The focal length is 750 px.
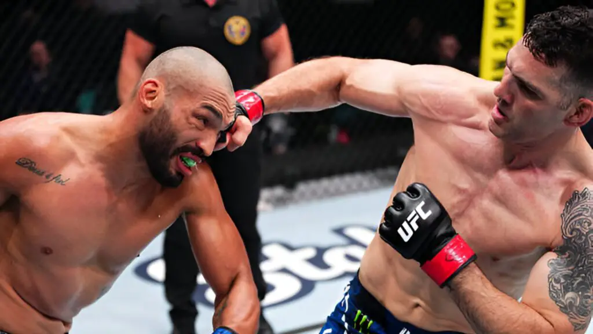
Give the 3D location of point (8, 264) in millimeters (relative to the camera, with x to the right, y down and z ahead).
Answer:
(-605, 205, 1579)

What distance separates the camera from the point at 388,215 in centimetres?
163

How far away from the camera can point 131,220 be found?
1.62 metres

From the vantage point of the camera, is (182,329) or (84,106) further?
(84,106)

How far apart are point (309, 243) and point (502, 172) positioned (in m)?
2.12

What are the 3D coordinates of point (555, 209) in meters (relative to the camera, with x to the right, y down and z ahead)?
(0.56, 0.09, 1.63)

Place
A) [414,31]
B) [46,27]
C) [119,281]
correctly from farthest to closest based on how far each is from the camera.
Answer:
[414,31] > [46,27] > [119,281]

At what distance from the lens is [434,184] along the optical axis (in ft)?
5.82

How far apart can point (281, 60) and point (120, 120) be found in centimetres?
122

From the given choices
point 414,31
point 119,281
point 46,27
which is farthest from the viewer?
point 414,31

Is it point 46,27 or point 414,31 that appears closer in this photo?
point 46,27

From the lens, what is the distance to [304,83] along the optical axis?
1928 mm

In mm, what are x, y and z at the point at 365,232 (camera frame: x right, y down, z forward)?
(362, 341, 3928)

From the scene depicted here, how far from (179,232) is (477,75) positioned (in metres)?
3.31

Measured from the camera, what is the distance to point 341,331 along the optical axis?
6.40ft

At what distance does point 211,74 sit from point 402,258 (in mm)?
684

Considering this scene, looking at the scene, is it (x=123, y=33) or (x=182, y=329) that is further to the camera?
(x=123, y=33)

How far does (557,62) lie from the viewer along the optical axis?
4.88 ft

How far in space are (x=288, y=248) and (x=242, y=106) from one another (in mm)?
2010

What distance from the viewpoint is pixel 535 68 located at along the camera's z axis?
59.4 inches

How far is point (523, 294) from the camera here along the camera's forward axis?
1.69 m

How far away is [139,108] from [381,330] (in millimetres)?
831

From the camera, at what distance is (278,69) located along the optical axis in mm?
2678
